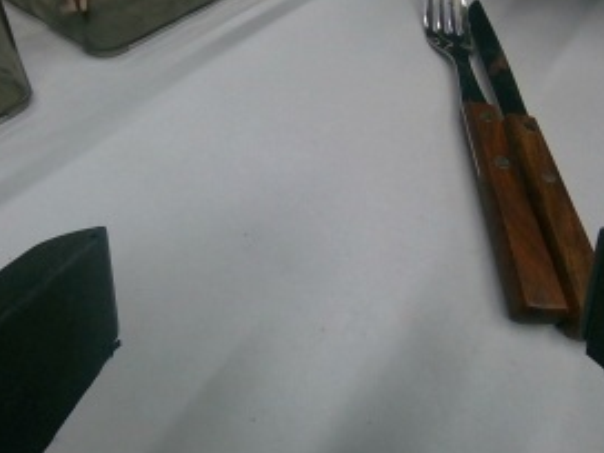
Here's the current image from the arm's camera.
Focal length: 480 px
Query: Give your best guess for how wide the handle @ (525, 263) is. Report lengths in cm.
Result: about 1.5 cm
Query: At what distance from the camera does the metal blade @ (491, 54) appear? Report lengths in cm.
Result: about 23.7 cm
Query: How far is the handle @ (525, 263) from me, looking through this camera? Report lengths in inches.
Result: about 5.9 in
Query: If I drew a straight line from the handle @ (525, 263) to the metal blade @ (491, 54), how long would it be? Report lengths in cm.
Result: about 13.0 cm
